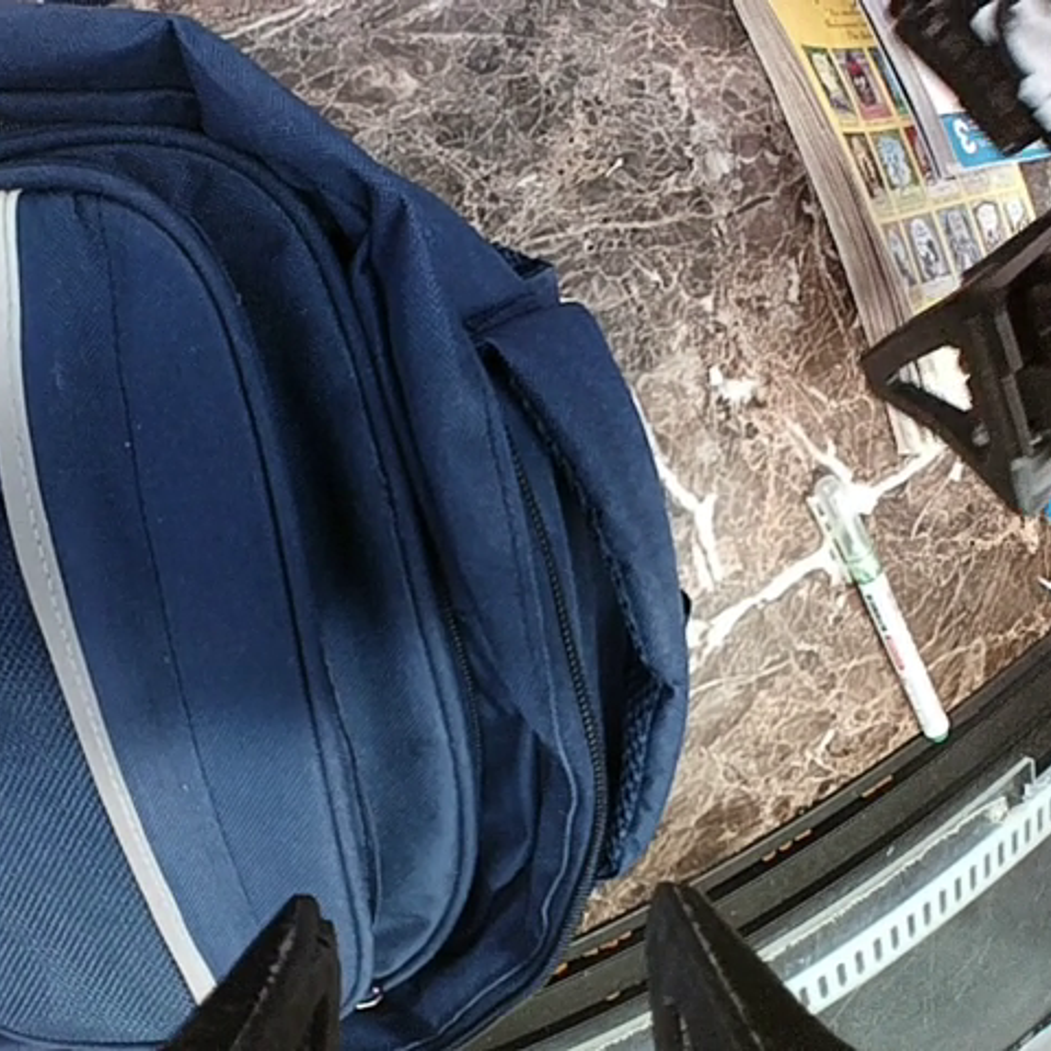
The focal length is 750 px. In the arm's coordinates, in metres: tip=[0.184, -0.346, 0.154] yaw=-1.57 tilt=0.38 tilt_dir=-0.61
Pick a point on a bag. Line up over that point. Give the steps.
Bag: pixel (171, 548)
Spot straight below the gripper: (416, 730)
Offset right in the image ≈ -0.050 m
Offset up in the image ≈ 0.046 m
Image right, in the arm's axes = (cos(yaw), sin(yaw)) = (cos(-1.57), sin(-1.57)) = (0.001, -1.000)
Image up, in the arm's axes = (-sin(yaw), cos(yaw)) = (1.000, 0.001)
Move = offset right · image right + offset up · image up = -0.050 · (0.001, -1.000) + 0.046 · (1.000, 0.001) = (0.046, 0.050) m
Target = tip + move = (0.184, -0.346) + (0.046, 0.050) = (0.230, -0.296) m
Length of the move = √(0.046² + 0.050²) = 0.068 m
Already lined up (within 0.02 m)? 0.068 ≥ 0.02, so no
